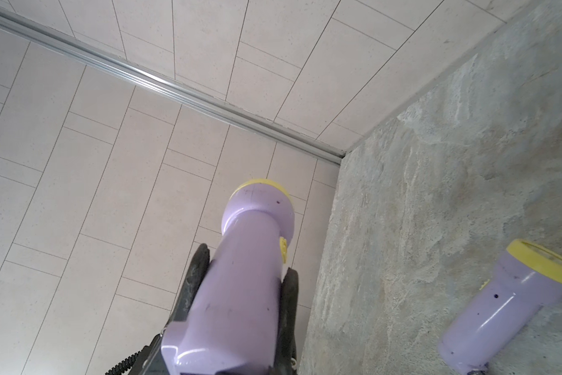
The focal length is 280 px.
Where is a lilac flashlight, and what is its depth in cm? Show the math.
Location: (535, 276)
Endpoints: (460, 374), (553, 252)
Apparent span = sqrt((553 - 460)^2 + (374 - 252)^2) = 153 px
True span: about 12.7 cm
Depth = focal length * true span / apparent span = 280 * 12.7 / 153 = 23.2 cm
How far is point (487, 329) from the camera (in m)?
0.25
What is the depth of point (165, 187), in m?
0.68
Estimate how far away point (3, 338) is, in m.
0.58
